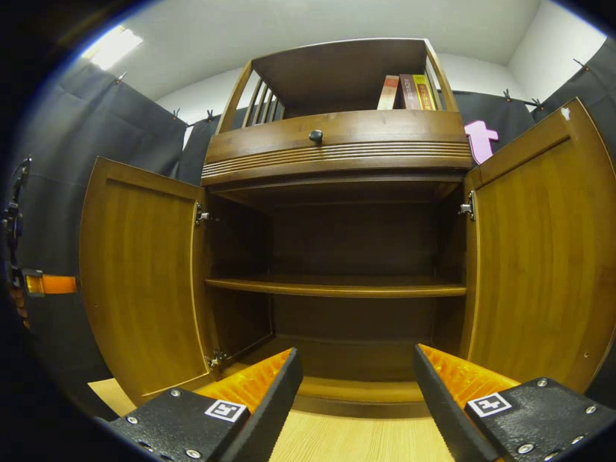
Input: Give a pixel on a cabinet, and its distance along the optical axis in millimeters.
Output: <347, 263>, 804 millimetres
